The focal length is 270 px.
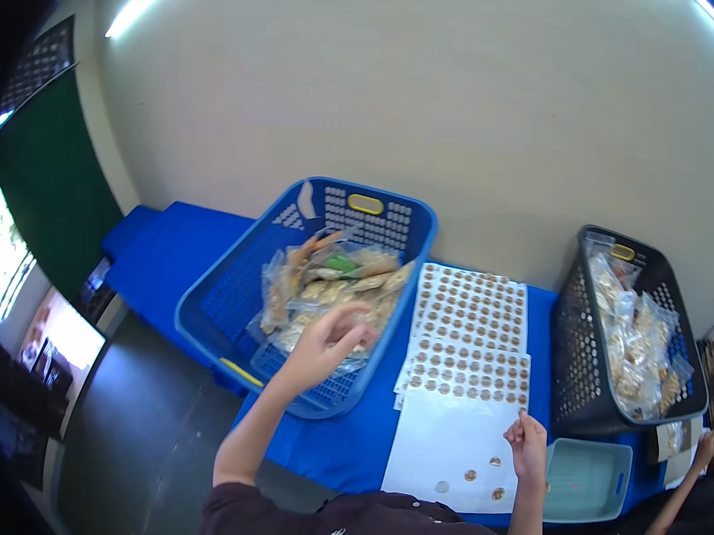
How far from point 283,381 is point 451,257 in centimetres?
76.2

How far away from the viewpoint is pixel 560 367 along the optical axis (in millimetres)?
538

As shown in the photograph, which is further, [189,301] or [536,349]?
[536,349]

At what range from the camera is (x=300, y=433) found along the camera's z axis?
0.589 m

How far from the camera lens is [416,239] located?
2.300 feet

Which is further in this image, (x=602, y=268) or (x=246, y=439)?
(x=602, y=268)

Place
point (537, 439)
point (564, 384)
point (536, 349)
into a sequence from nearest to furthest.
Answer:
point (537, 439)
point (564, 384)
point (536, 349)

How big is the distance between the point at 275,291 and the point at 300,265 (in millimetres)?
107

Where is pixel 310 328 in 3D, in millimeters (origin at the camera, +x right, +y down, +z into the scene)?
(-52, 66, 294)

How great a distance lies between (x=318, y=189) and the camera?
778mm

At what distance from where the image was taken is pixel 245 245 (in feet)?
2.166

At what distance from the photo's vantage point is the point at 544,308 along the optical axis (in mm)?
810

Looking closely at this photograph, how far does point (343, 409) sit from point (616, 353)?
0.620 meters

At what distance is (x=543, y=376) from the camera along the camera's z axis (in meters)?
0.615

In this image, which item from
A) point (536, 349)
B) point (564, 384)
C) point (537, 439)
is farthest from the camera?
point (536, 349)

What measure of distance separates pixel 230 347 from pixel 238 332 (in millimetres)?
48

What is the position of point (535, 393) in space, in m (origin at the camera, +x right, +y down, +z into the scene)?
(0.492, 0.357, 0.588)

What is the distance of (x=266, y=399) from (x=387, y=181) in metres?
0.772

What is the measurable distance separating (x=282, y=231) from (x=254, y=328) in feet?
0.953

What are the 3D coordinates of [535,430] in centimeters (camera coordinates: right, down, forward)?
(26.8, 25.3, 29.7)

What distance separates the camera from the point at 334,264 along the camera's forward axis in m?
0.805

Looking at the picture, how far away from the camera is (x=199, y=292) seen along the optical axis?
0.561 metres
